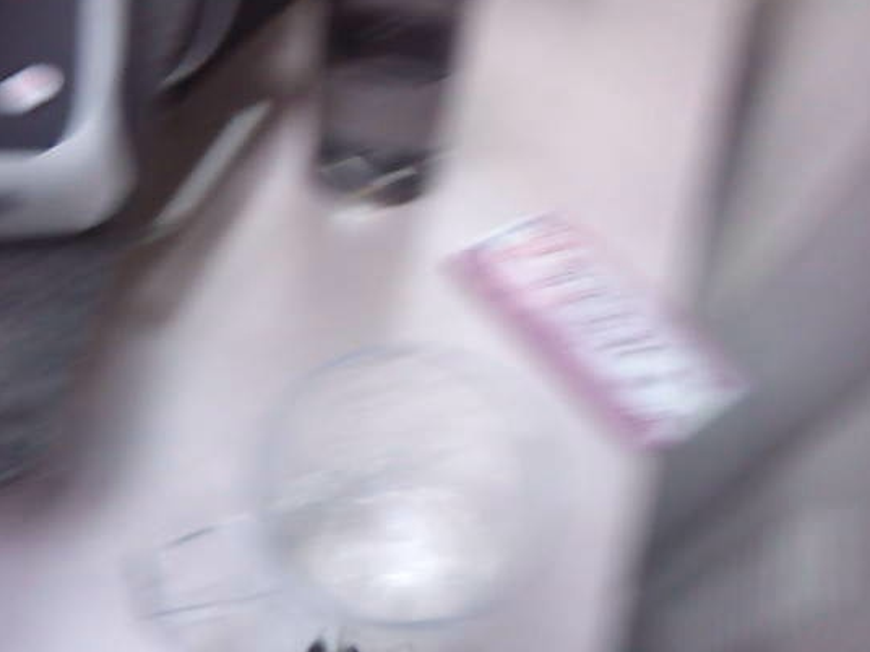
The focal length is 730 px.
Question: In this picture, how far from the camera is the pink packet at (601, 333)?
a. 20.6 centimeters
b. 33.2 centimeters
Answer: b

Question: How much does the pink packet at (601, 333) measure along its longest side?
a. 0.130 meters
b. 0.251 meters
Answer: a

